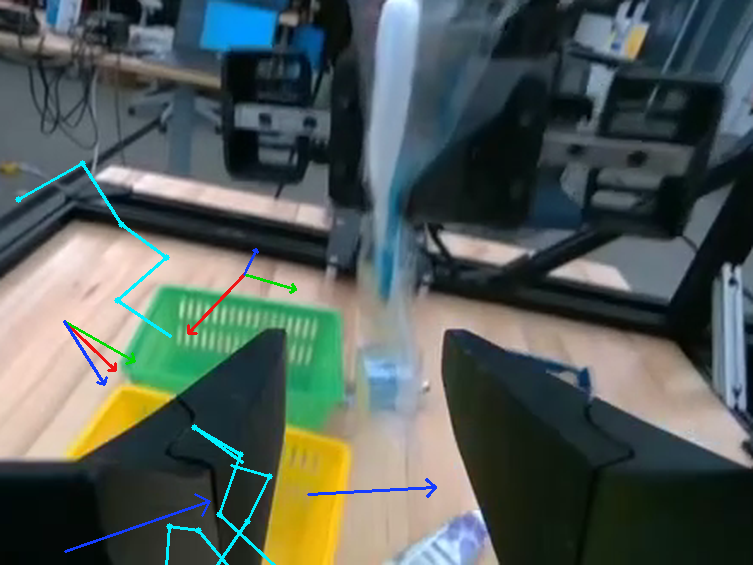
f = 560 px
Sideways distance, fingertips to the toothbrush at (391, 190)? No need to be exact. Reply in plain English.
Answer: The off-center distance of the toothbrush at (391, 190) from the gripper centerline is 1 cm right.
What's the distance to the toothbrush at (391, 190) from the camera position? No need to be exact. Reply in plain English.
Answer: In camera coordinates, the toothbrush at (391, 190) has a depth of 15 cm.
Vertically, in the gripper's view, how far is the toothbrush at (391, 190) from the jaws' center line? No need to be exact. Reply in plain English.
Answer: The vertical component of the toothbrush at (391, 190)'s offset from the gripper axis, in the wrist image, is 2 cm up.
